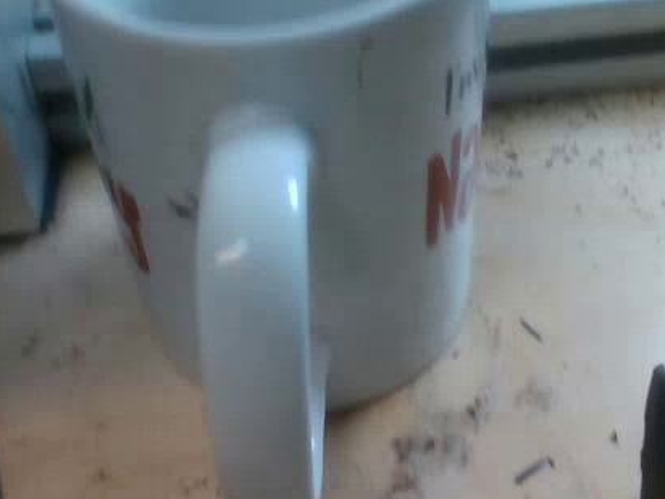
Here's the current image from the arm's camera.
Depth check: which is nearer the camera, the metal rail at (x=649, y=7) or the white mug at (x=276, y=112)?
the white mug
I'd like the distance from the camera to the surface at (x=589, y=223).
25.7 cm
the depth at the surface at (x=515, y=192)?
26.7 cm
